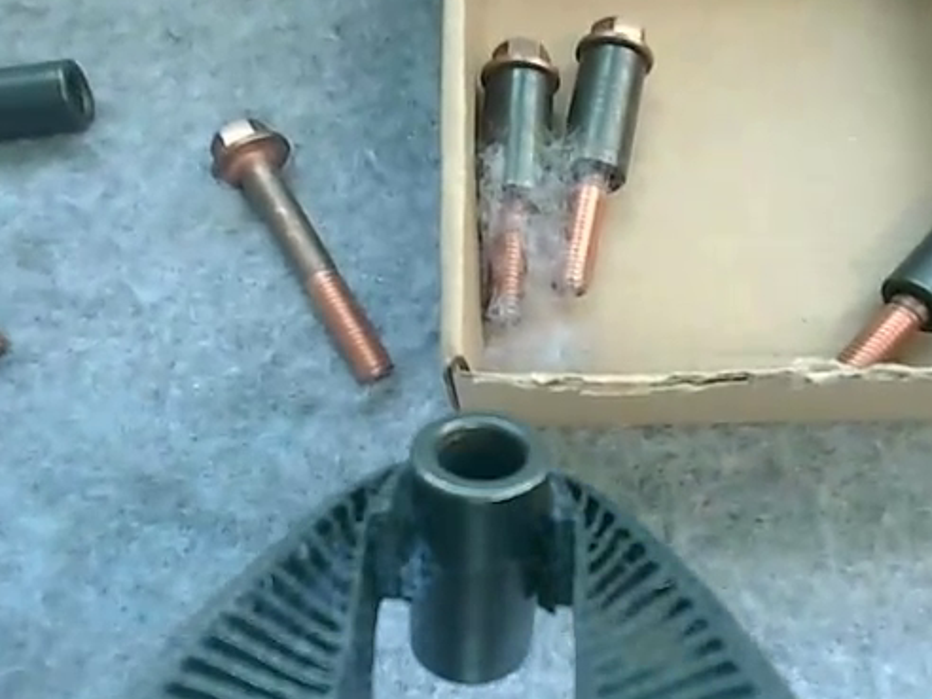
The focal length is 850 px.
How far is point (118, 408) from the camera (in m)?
0.205
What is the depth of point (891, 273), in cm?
22.1
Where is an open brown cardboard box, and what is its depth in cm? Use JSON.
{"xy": [457, 161], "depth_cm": 17.1}
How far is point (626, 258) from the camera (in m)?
0.220
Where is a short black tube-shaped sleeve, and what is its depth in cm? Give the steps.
Location: (14, 99)
Edge pixels: (6, 68), (15, 141)
Size in the image = √((15 - 6)² + (141 - 68)²) = 74 px
Actual size ≈ 1.8 cm
Distance from the camera = focal length × actual size / size in the image = 850 × 1.8 / 74 = 20.7 cm
